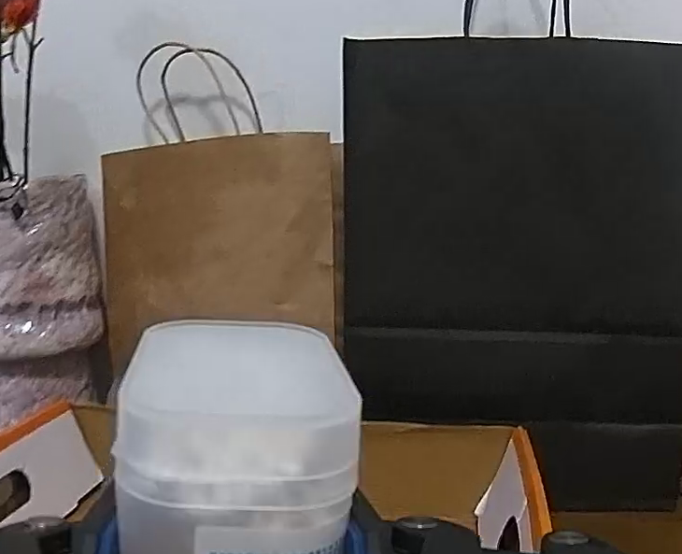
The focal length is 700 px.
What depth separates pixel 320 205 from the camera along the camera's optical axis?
53.9 centimetres

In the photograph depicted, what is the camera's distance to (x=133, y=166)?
1.882 feet

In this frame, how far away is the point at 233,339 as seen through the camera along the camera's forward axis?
116 millimetres

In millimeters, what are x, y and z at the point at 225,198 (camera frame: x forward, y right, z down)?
(545, -91, -63)

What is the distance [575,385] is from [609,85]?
206 mm

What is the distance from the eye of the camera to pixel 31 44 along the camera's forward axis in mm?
605

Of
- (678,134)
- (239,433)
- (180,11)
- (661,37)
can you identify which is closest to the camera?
(239,433)

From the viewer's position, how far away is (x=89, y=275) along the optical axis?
56.6cm

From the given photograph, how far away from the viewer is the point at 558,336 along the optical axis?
0.463 meters

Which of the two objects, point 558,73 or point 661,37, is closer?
point 558,73

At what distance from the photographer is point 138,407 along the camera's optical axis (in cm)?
9.7

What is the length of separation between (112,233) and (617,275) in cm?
41.3

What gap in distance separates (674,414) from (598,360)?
0.072m

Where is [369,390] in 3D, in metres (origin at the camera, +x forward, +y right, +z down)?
(0.487, 0.021, 0.079)

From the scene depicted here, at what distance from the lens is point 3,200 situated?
502 mm

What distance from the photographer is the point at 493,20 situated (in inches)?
21.71

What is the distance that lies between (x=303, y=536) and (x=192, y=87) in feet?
1.824

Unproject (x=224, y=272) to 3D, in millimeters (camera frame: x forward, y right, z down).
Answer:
(544, -92, -4)

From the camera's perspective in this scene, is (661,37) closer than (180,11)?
Yes

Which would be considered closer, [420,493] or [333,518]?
[333,518]

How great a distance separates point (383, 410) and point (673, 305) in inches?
8.66

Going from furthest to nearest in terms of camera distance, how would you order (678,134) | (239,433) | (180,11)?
1. (180,11)
2. (678,134)
3. (239,433)

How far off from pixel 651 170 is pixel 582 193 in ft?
0.174
